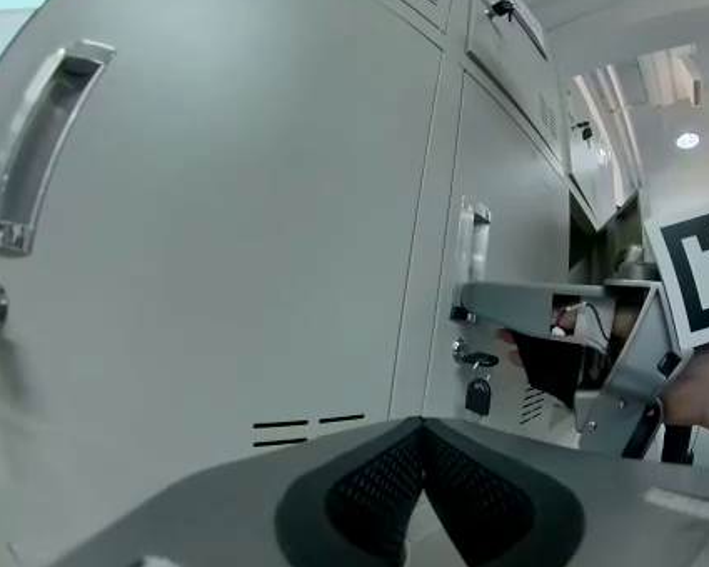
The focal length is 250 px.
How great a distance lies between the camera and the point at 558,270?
28.7 centimetres

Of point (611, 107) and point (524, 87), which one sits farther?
point (611, 107)

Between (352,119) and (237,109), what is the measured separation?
0.068m

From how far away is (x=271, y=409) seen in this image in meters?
0.126

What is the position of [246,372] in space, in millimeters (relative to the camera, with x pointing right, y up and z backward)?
(-55, -43, -123)

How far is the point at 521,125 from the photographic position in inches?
9.81

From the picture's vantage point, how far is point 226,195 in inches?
4.72

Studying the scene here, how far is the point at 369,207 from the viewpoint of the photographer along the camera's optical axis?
0.154m

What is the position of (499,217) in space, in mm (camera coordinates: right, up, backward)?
(140, 68, -217)

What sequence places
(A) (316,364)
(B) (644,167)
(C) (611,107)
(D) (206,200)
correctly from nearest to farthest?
1. (D) (206,200)
2. (A) (316,364)
3. (C) (611,107)
4. (B) (644,167)

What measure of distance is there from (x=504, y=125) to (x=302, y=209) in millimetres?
257

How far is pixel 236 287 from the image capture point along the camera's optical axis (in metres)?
0.122

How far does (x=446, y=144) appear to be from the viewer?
185mm

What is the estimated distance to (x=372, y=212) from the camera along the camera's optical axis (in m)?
0.155

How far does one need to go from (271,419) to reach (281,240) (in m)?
0.093

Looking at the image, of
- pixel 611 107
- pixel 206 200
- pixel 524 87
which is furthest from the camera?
pixel 611 107

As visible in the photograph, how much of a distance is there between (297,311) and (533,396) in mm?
313

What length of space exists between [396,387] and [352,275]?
0.265 ft

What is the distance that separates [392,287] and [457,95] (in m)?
0.196

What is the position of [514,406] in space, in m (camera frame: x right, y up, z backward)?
(0.179, -0.145, -0.232)

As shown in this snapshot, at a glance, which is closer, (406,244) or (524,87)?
(406,244)

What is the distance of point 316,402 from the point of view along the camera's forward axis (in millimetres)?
137

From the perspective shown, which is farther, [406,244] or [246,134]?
[406,244]
